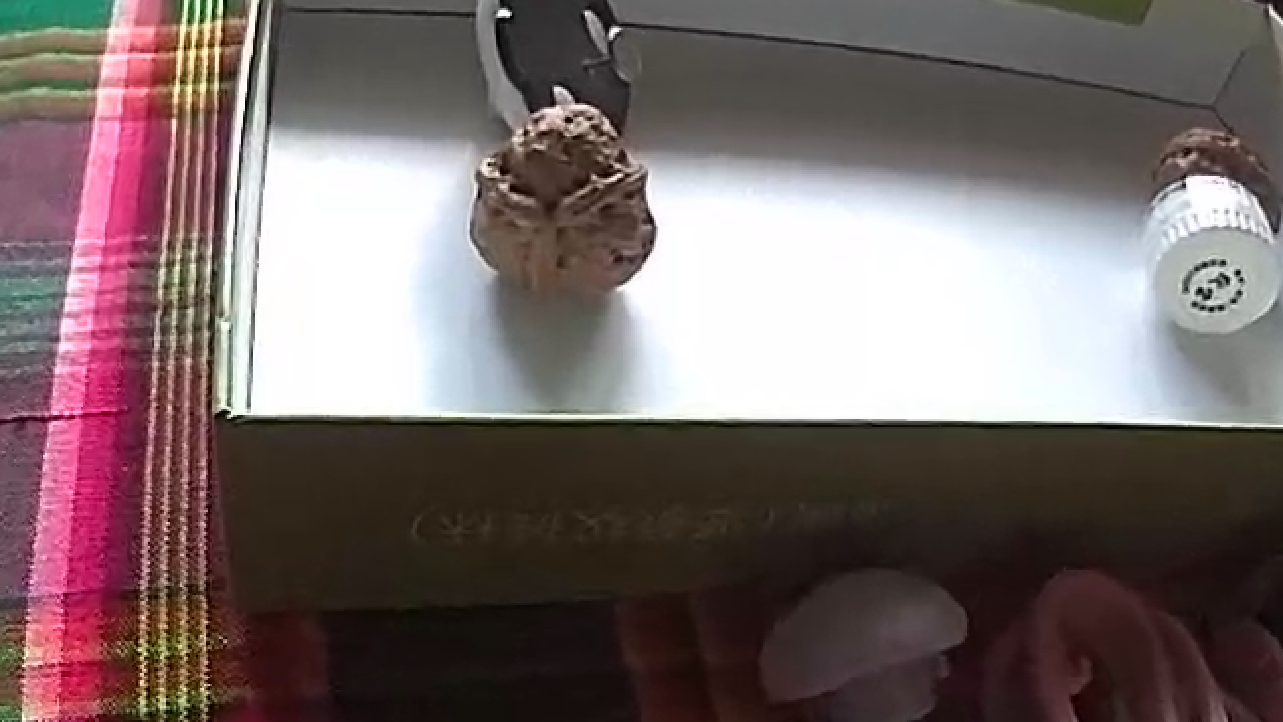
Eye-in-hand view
Supposing the image were spun a quarter turn twice, would the small white cap at [1206, 230] lie to the left or right of the walnut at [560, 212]?
Left.

If a scanner read the photo column by column starting from the left, which would it reach first: the small white cap at [1206, 230] or the walnut?
The walnut.

